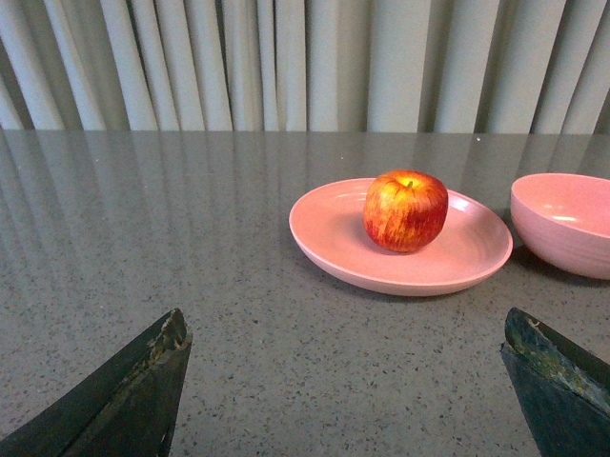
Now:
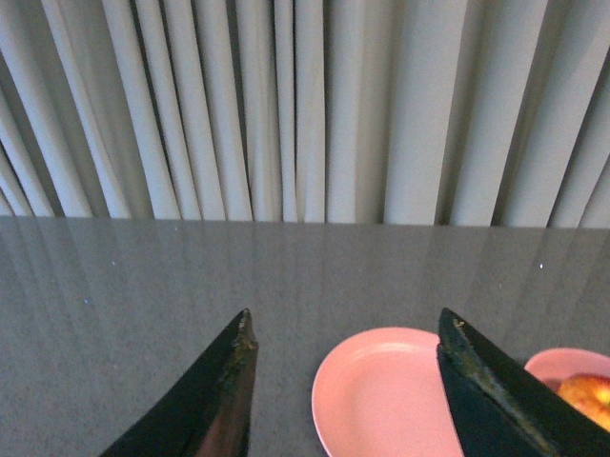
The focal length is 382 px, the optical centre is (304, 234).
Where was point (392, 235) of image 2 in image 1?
[376, 139]
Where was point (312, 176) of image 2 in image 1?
[292, 76]
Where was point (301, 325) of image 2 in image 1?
[282, 192]
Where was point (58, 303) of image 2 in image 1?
[24, 184]
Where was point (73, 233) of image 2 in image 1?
[44, 142]
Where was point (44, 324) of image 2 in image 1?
[7, 196]
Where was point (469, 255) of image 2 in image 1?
[453, 151]
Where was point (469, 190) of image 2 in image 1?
[452, 92]
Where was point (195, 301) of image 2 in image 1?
[171, 180]
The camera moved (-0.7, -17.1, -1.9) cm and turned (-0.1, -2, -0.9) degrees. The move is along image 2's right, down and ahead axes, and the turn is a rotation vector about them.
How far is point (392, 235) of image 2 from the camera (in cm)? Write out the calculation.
In image 1: (376, 139)
Lens distortion: small
Corrected for the turn = (376, 139) rotated by (0.1, 2, 0.9) degrees = (391, 139)
Parallax in y = 139 - 235 = -96 px
Pixels from centre = 139 - 234 = -95 px
Depth = (focal length * move down - pixels from centre * move ahead) / parallax = (382 * (-17.1) - (-95) * (-1.9)) / (-96) = (-6532.2 - 180.5) / (-96) = -6712.7 / (-96) = 69.9 cm
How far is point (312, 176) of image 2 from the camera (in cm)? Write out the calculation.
In image 1: (292, 76)
Lens distortion: small
Corrected for the turn = (292, 76) rotated by (0.1, 2, 0.9) degrees = (308, 75)
Parallax in y = 75 - 176 = -101 px
Pixels from centre = 75 - 234 = -159 px
Depth = (focal length * move down - pixels from centre * move ahead) / parallax = (382 * (-17.1) - (-159) * (-1.9)) / (-101) = (-6532.2 - 302.1) / (-101) = -6834.3 / (-101) = 67.7 cm
